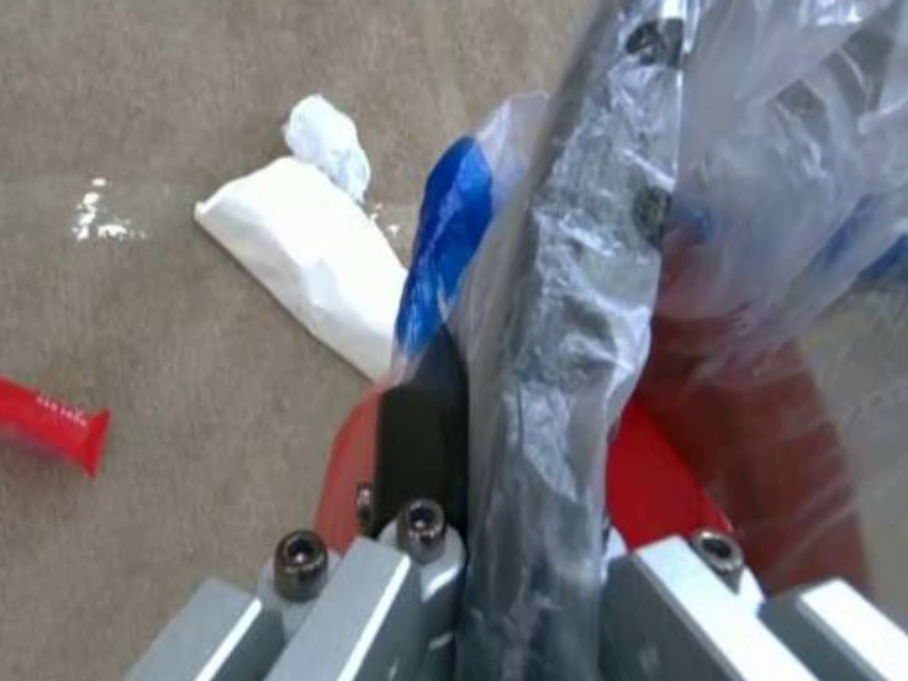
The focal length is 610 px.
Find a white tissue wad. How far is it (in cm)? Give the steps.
Location: (304, 238)
Endpoints: (278, 301), (363, 213)
Apparent span = √((363 − 278)² + (301 − 213)²) = 122 px
True span ≈ 10.8 cm
Depth = focal length × true span ÷ apparent span = 610 × 10.8 ÷ 122 = 54.0 cm
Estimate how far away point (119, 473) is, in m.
0.42
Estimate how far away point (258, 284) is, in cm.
52.2
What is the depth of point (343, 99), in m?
0.65
